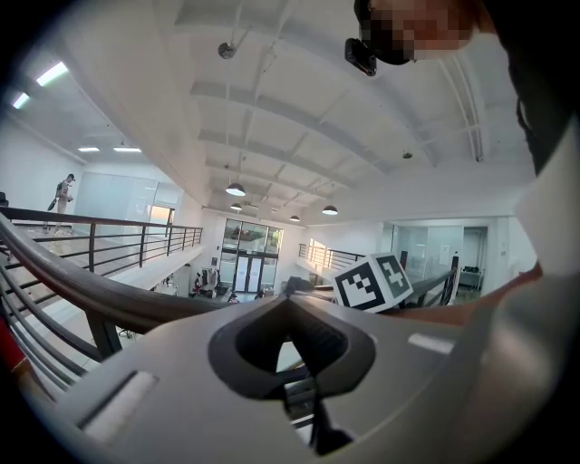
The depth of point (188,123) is 222 cm.
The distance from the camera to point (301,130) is 275 cm.
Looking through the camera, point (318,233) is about 676 cm away.
